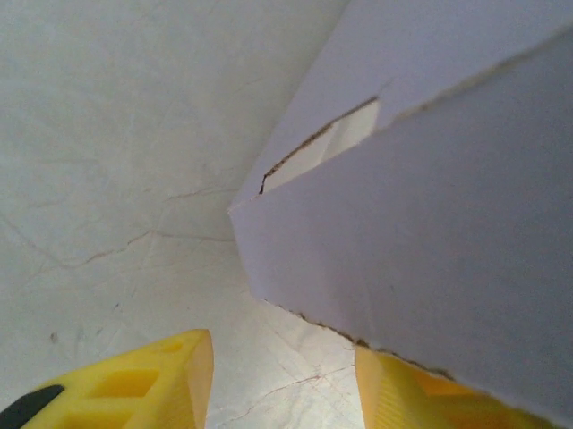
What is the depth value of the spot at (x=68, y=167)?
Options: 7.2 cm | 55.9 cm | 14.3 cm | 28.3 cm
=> 14.3 cm
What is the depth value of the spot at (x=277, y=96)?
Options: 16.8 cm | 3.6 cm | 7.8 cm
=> 16.8 cm
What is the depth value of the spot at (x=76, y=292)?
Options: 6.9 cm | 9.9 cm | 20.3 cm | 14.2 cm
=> 14.2 cm
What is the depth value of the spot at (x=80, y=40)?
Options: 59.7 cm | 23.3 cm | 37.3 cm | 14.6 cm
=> 14.6 cm
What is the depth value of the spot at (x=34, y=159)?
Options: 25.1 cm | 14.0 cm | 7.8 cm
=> 14.0 cm
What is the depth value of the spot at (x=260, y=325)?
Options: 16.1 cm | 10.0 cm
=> 16.1 cm
